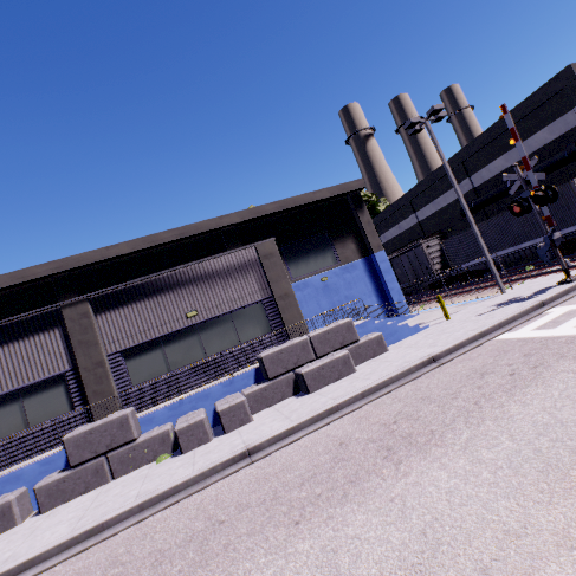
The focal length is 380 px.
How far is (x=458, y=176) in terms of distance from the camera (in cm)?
3261

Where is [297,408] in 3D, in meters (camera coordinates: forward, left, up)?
(12.14, -0.34, -3.71)

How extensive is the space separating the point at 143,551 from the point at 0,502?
7.48 meters

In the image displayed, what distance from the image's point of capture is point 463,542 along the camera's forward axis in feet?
13.8

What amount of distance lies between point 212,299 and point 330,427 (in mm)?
8847

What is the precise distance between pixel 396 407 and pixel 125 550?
6199mm

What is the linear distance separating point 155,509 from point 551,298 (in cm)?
1377

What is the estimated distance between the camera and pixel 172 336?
1651 cm

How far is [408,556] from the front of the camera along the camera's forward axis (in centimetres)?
437

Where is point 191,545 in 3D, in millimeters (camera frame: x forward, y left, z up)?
(6886, 1592, -4291)

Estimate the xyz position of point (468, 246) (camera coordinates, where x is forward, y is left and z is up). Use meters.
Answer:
(28.15, -14.05, 3.22)

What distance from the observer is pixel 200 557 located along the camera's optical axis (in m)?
6.37

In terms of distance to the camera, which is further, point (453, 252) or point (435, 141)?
point (453, 252)

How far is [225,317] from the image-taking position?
17089 mm

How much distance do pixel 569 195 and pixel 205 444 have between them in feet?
72.2

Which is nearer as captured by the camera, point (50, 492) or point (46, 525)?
point (46, 525)

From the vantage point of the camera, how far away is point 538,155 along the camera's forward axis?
2502cm

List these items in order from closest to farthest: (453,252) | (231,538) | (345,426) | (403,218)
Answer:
(231,538)
(345,426)
(453,252)
(403,218)

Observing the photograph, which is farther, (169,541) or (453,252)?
(453,252)

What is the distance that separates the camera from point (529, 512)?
417 cm

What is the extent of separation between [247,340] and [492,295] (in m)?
12.9

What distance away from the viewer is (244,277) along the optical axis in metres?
17.4

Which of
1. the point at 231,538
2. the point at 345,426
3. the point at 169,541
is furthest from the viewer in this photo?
the point at 345,426
